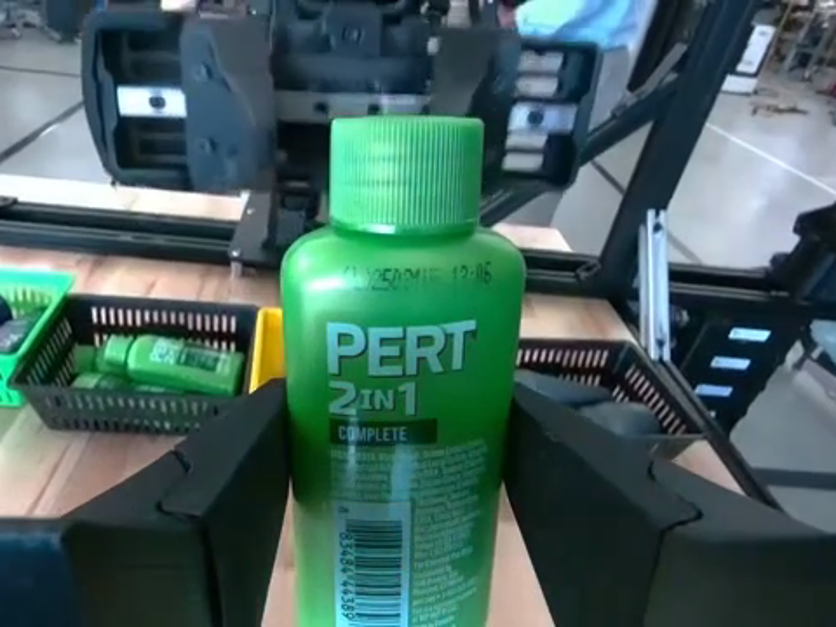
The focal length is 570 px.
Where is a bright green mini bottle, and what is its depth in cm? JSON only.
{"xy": [403, 279], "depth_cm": 8.2}
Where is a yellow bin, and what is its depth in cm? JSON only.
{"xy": [267, 342], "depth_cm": 44.7}
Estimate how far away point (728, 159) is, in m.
3.944
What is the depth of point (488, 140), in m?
0.199
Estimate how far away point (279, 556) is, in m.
0.341
